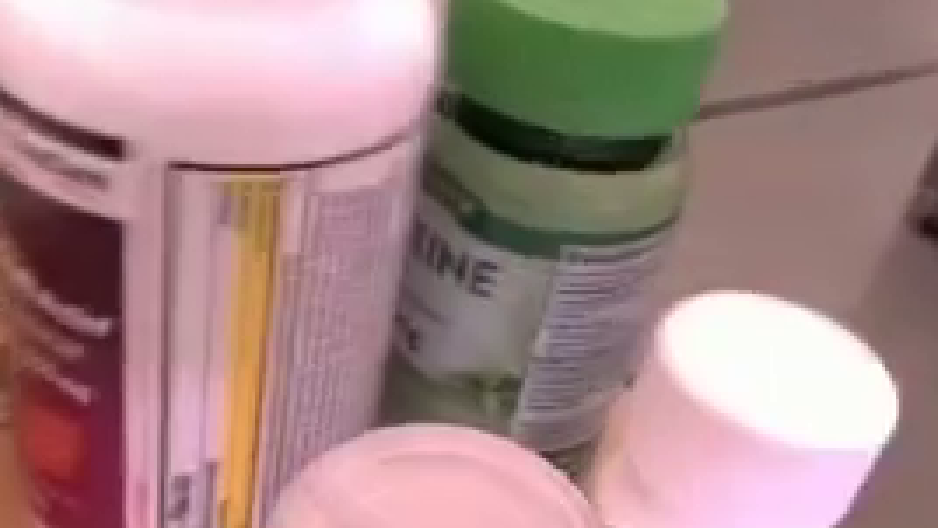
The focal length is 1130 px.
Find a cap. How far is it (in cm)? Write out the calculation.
Pixel: (582, 15)
Endpoints: (450, 4), (708, 69)
Size in pixels = √((708 − 450)² + (69 − 4)²) = 266 px
True size ≈ 4.0 cm
Depth = focal length × true size / size in pixels = 1130 × 4.0 / 266 = 17.0 cm
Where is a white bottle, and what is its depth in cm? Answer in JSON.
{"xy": [211, 47], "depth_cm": 13.4}
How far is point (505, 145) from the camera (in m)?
0.18
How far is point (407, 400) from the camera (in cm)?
21.0
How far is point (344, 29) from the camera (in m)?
0.14
